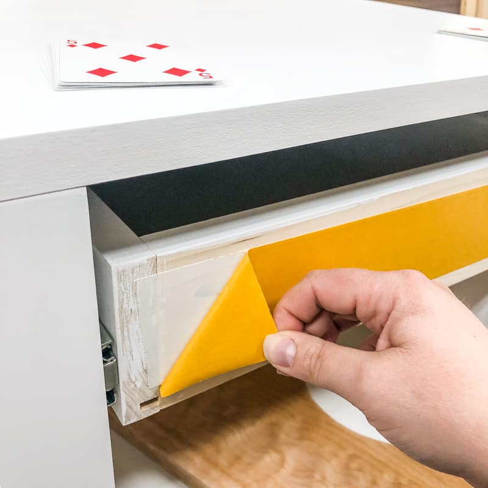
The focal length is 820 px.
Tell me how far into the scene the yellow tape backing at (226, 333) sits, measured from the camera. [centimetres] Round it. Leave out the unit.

42

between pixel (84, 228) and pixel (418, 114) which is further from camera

pixel (418, 114)

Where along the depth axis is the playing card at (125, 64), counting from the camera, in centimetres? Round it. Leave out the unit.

41

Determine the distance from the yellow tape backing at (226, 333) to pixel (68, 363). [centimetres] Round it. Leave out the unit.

8

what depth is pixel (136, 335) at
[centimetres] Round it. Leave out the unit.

40

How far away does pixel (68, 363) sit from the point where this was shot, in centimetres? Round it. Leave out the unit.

38

